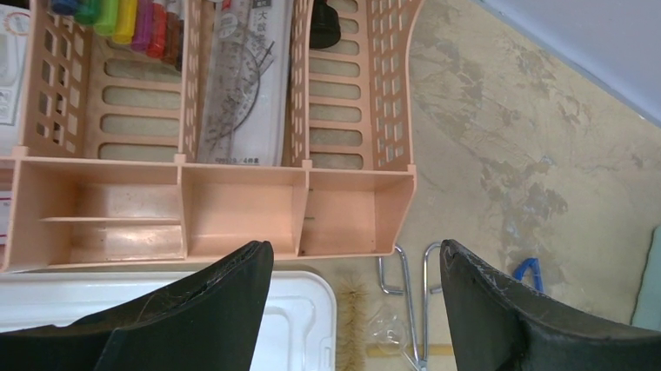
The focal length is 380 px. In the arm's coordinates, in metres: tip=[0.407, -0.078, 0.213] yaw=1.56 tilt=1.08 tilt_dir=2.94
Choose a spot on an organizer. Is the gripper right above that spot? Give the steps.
Organizer: pixel (111, 208)
Spot straight below the gripper: (294, 257)
Error right in the picture ≈ -0.135 m
Error up in the picture ≈ 0.036 m
Picture right, in the arm's axes = (cos(yaw), sin(yaw)) = (cos(1.56), sin(1.56)) = (0.011, 1.000)
Picture up, in the arm's axes = (-sin(yaw), cos(yaw)) = (-1.000, 0.011)
Move = error right × picture right + error up × picture up = -0.135 × (0.011, 1.000) + 0.036 × (-1.000, 0.011) = (-0.037, -0.135) m
Target = tip + move = (0.407, -0.078) + (-0.037, -0.135) = (0.370, -0.213) m
Distance to move = √((-0.037)² + (-0.135)²) = 0.140 m
Lined up (within 0.02 m)? 0.140 ≥ 0.02, so no
